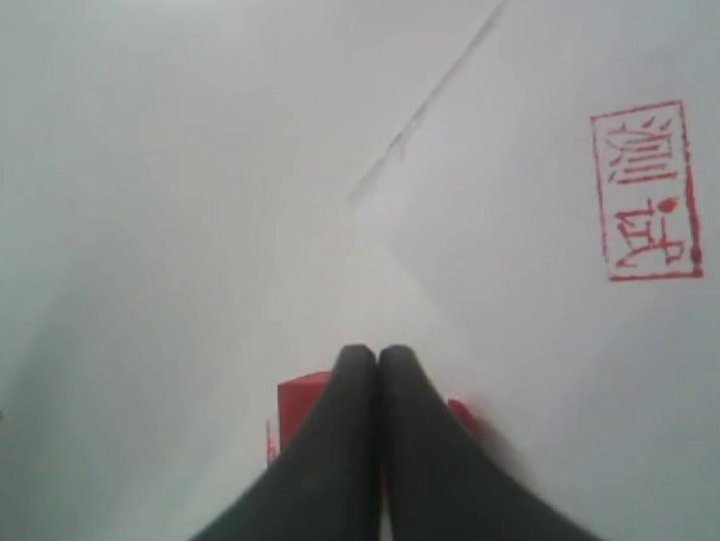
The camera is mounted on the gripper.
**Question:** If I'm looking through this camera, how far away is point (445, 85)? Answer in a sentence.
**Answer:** The depth at point (445, 85) is 181 mm.

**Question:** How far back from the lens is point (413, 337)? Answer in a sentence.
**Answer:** In this image, the depth of point (413, 337) is roughly 182 mm.

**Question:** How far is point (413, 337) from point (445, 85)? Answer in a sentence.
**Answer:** The Euclidean distance from point (413, 337) to point (445, 85) measures 73 mm.

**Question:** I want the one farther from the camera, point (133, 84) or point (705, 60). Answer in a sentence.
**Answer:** Looking at point (133, 84) and point (705, 60), the one further back is point (133, 84).

